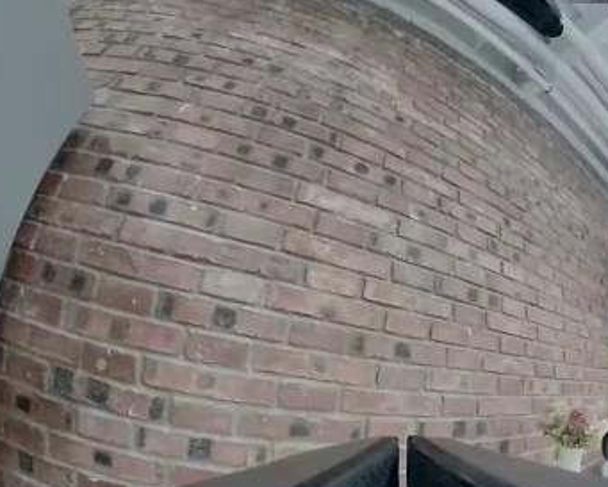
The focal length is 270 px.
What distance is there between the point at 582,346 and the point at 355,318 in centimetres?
99.0

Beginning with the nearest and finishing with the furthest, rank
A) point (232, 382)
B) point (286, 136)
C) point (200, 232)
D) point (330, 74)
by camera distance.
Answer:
point (232, 382)
point (200, 232)
point (286, 136)
point (330, 74)

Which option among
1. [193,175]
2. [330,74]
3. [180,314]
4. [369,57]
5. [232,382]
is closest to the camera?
[232,382]

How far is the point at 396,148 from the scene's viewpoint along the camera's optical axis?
0.750 m

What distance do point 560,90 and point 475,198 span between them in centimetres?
111.7

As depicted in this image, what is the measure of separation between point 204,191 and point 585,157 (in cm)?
212.9

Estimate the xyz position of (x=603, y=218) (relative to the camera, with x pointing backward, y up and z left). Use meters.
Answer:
(-0.983, 0.273, -1.709)

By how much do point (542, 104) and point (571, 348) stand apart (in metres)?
1.391

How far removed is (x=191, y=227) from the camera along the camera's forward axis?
57.0 centimetres

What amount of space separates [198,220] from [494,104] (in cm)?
129.2

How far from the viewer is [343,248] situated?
602 millimetres

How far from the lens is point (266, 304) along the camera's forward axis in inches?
20.99

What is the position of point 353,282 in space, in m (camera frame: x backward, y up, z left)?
(-0.576, -0.083, -0.105)

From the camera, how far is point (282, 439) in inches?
17.22

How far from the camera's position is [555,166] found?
38.95 inches

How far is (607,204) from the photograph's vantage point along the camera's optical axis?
106.5 cm

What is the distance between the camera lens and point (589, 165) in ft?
3.797

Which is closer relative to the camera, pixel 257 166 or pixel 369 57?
pixel 257 166

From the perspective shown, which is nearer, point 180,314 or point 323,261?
point 180,314

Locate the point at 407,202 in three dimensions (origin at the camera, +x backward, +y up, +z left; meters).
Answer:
(-0.686, 0.117, -0.264)

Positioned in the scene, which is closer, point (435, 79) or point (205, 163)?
point (205, 163)

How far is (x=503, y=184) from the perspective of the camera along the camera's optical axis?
0.817 metres

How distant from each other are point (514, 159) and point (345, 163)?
2.550ft
